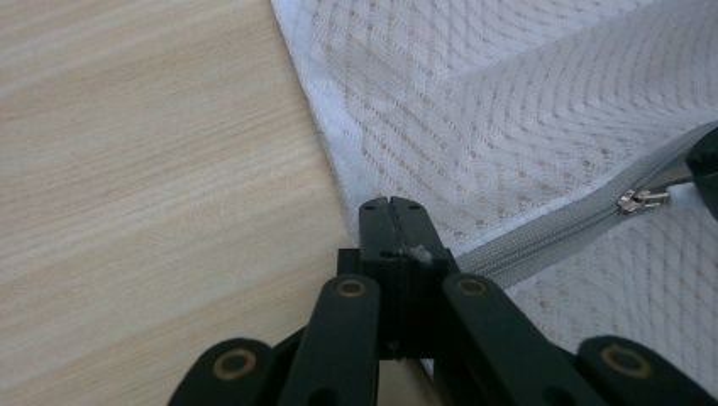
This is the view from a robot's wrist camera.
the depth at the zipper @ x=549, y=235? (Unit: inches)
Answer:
It's roughly 4.0 in from the lens.
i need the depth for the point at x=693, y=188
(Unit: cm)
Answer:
I'd say 10.8 cm.
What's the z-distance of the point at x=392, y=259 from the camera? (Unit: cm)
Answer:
Estimated at 7.4 cm.
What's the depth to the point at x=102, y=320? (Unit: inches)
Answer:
Maybe 4.1 in.
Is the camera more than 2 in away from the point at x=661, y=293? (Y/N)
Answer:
Y.
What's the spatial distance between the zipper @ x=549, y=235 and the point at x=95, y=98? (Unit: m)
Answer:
My estimate is 0.143 m.
